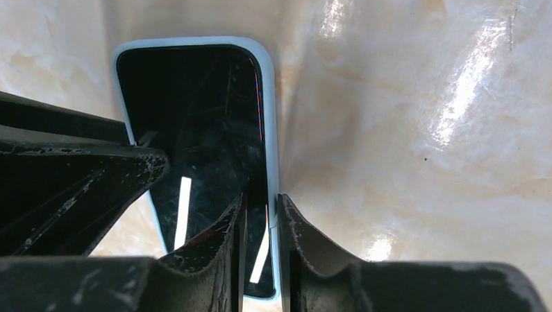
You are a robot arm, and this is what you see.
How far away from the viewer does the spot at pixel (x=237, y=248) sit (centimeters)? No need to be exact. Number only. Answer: 10
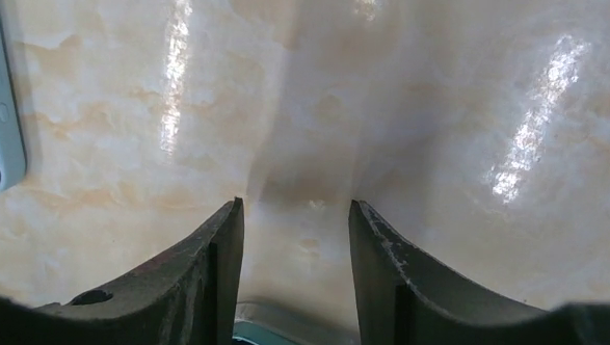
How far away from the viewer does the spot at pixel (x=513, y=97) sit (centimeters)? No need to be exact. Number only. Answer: 13
